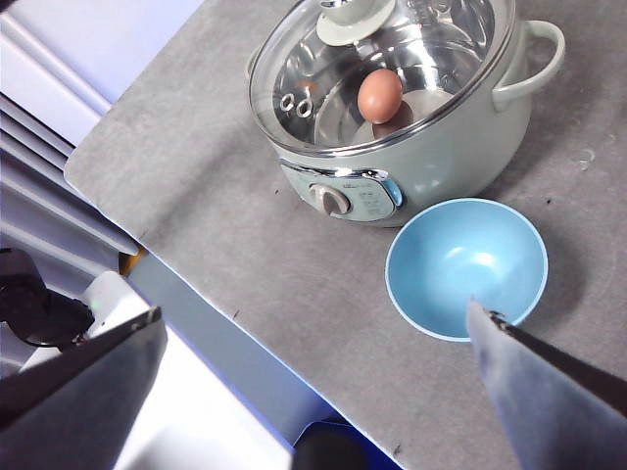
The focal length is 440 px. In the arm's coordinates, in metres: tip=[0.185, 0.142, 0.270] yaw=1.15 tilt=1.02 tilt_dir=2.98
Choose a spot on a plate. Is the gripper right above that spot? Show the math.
Plate: pixel (467, 267)
Spot straight below the gripper: (450, 450)
Error right in the picture ~ 0.039 m
Error up in the picture ~ 0.140 m
Picture right, in the arm's axes = (cos(yaw), sin(yaw)) = (cos(1.15), sin(1.15)) = (0.408, 0.913)
Picture up, in the arm's axes = (-sin(yaw), cos(yaw)) = (-0.913, 0.408)
Move = error right * picture right + error up * picture up = 0.039 * (0.408, 0.913) + 0.140 * (-0.913, 0.408) = (-0.112, 0.093) m
Target = tip + move = (0.185, 0.142) + (-0.112, 0.093) = (0.073, 0.235) m
Distance to move = sqrt((-0.112)**2 + 0.093**2) = 0.146 m
Lined up (within 0.02 m)? 0.146 >= 0.02, so no
